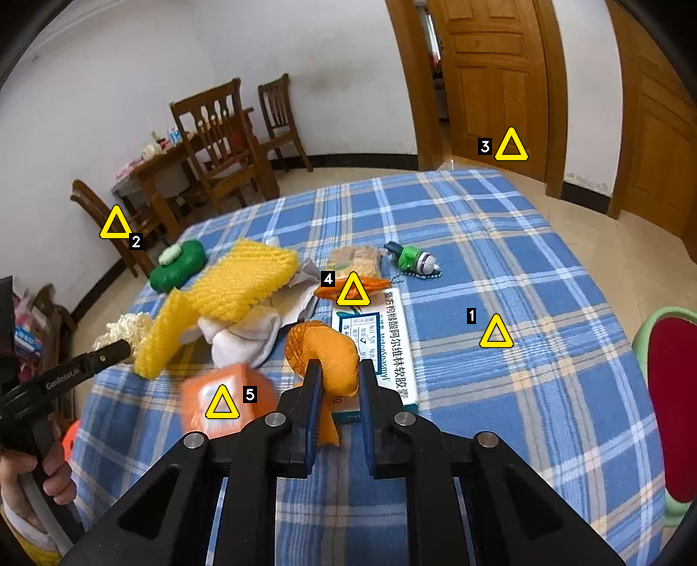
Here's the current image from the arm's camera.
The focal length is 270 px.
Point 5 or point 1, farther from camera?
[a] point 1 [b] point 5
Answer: a
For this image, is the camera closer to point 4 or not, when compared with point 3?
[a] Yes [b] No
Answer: a
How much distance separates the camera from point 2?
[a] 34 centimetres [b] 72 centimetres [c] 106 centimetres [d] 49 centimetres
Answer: c
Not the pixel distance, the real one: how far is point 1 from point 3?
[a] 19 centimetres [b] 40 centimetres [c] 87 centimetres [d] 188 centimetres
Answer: d
